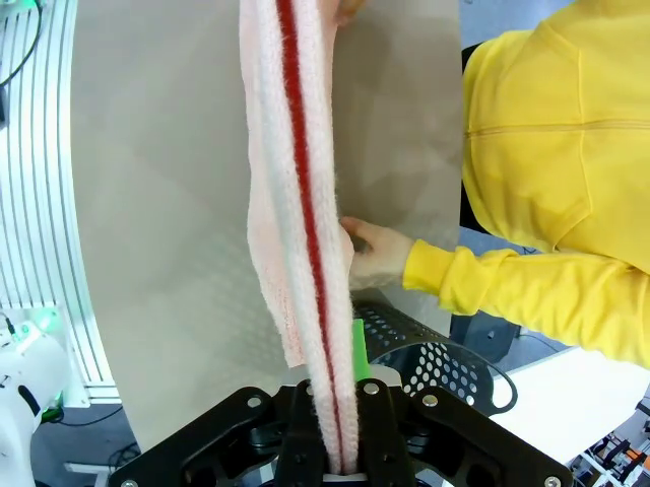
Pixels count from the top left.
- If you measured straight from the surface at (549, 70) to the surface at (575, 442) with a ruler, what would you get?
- about 126.6 cm
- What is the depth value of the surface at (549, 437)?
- about 89.3 cm
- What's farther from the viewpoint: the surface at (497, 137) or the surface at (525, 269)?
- the surface at (497, 137)
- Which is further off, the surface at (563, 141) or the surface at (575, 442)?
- the surface at (575, 442)
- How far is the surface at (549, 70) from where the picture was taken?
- about 37.1 cm
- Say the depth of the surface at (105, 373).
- about 63.5 cm
